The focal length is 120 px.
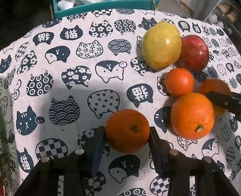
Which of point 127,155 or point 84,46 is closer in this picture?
point 127,155

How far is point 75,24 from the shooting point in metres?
0.17

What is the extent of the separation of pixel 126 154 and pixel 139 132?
52 mm

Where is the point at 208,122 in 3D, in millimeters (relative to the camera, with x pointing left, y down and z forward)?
(-101, 28, 107)

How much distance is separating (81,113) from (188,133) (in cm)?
12.7

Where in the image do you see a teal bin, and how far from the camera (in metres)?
(107,4), 0.256 metres

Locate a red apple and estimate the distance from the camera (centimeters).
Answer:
(194, 53), 15.2 centimeters

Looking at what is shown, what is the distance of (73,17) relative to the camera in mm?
169

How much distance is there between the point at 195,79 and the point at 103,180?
0.23 metres

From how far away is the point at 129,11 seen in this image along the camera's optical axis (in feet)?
0.63

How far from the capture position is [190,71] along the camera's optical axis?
0.18 m

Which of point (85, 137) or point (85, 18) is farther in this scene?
point (85, 18)

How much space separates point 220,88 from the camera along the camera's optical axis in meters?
0.13

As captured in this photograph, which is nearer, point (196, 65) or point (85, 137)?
point (85, 137)

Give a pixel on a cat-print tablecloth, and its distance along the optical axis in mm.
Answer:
(80, 76), 151 mm

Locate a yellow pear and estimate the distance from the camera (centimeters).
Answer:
[161,45], 14.2 centimeters

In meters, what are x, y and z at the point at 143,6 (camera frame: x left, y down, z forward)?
(-0.072, -0.303, 0.301)

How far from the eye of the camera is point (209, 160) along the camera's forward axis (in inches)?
2.22

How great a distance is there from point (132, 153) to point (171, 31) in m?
0.17

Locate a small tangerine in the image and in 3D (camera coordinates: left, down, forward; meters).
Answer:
[179, 82], at (-0.077, -0.021, 0.142)

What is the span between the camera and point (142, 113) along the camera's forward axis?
0.511 ft

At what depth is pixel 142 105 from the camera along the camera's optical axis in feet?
0.52
